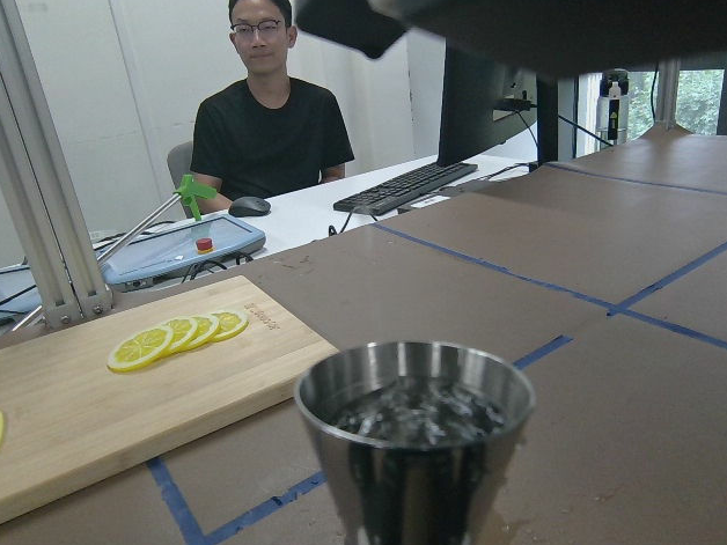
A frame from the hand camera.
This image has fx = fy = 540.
Let me know the depth of pixel (339,113).
Answer:
about 1.750 m
Need to know if pixel (89,392) is further from the camera than pixel (269,189). Reply YES or NO.
Answer:
NO
Check whether the distance from the camera to pixel (37,262) exceeds 1 m. Reply YES or NO.
Answer:
NO
between pixel (691,440) and pixel (669,345) which is further from camera
Answer:
pixel (669,345)
How far away from the viewer does pixel (263,324) sit?
Answer:
about 0.501 m
